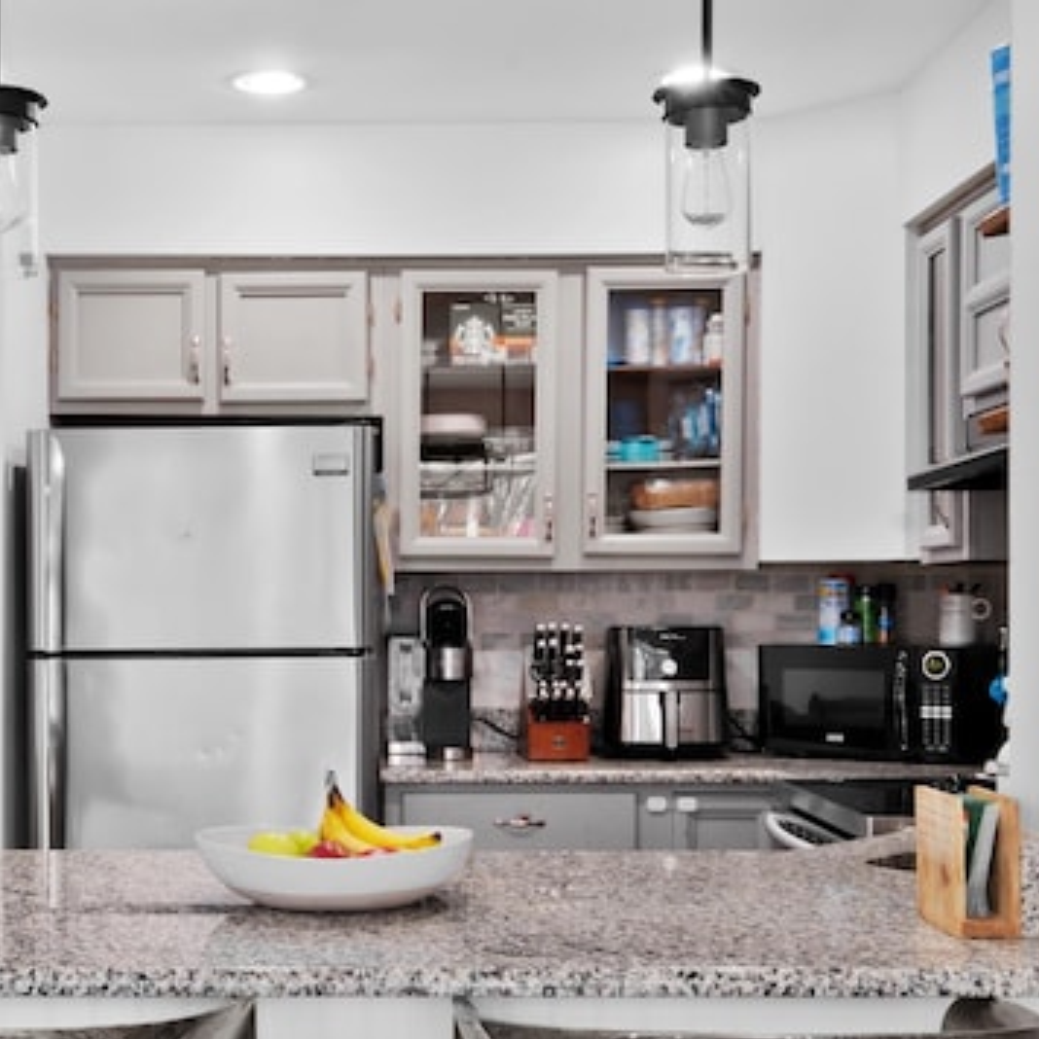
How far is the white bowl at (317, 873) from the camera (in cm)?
181.5
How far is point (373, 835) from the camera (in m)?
1.975
